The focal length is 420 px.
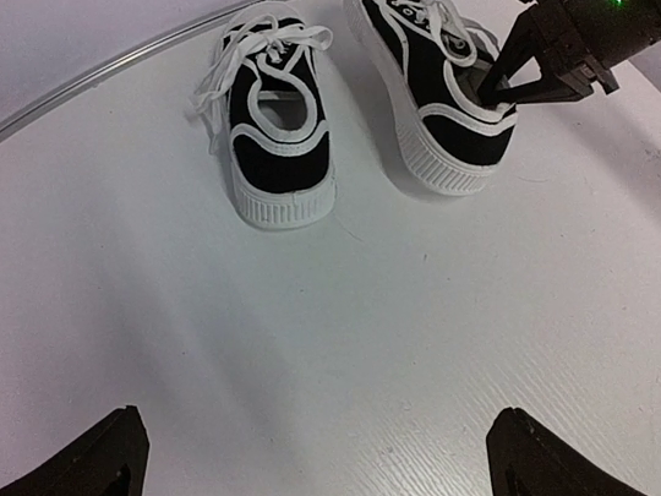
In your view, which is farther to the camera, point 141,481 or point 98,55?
point 98,55

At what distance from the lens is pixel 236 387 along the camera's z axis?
10.31 inches

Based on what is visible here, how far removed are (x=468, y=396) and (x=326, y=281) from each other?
0.431 ft

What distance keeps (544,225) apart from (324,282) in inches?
7.83

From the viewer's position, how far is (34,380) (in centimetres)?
24.4

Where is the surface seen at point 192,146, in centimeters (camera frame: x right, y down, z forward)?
(-11.7, -8.5, 33.3)

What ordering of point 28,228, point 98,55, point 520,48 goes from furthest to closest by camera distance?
point 98,55
point 28,228
point 520,48

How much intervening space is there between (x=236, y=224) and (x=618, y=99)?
0.483 meters

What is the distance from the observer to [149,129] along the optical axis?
33.7cm

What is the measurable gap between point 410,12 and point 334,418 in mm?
316

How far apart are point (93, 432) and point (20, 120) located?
41.4cm

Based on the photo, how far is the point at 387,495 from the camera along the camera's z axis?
24.1cm

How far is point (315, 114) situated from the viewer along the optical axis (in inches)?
10.17

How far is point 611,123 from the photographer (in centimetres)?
40.0

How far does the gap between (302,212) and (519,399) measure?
8.22 inches

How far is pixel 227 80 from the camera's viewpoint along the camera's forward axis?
28.9 cm

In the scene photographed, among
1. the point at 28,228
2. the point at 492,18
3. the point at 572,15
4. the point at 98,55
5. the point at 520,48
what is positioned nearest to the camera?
the point at 572,15

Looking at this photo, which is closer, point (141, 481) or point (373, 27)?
point (141, 481)

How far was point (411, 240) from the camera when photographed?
316mm

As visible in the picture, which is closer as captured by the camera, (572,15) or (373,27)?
(572,15)

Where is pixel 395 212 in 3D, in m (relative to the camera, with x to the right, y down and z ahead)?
(0.052, -0.028, 0.324)

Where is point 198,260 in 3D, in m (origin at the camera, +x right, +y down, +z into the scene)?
(-0.096, 0.009, 0.294)

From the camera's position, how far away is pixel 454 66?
28.3 cm
